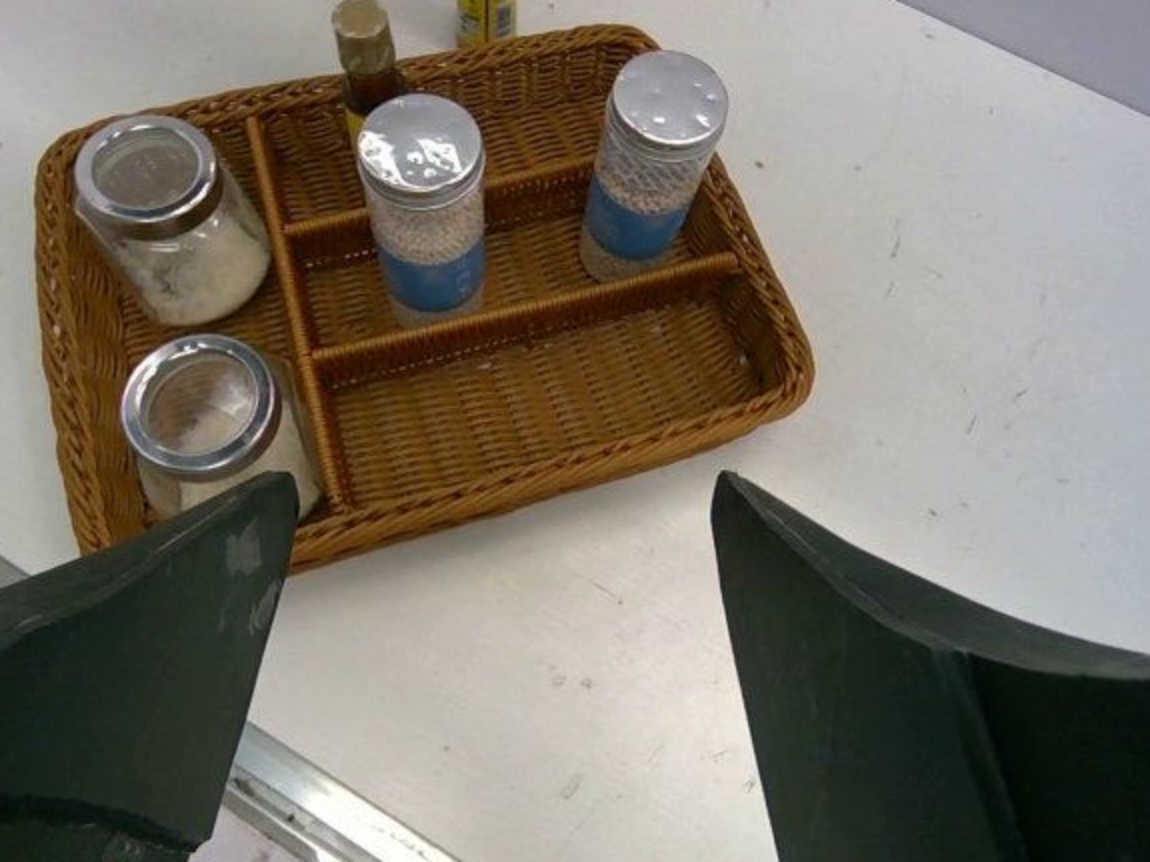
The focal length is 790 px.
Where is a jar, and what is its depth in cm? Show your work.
Location: (181, 235)
Endpoints: (108, 259), (233, 176)
Span in pixels = √((233 - 108)² + (259 - 176)²) = 150 px
Actual span ≈ 7.9 cm
Depth = focal length × actual span / span in pixels = 790 × 7.9 / 150 = 41.6 cm
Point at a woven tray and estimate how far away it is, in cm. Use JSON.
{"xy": [581, 385], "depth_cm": 48.2}
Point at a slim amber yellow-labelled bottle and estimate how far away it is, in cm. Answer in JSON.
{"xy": [479, 25], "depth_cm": 54.8}
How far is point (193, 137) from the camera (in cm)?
40.6
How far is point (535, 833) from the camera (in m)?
0.396
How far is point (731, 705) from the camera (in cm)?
42.5
